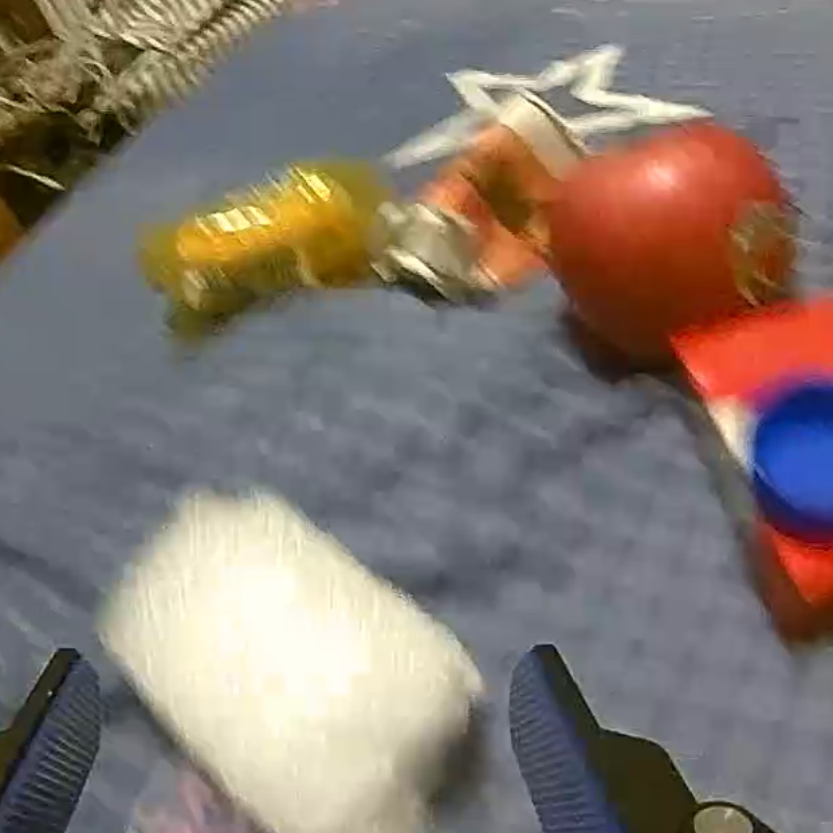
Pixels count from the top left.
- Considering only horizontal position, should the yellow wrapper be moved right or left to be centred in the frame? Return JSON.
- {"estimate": "right"}
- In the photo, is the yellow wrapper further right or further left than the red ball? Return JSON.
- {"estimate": "left"}
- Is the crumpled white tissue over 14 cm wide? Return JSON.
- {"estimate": false}
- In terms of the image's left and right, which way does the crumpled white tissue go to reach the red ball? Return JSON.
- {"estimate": "right"}
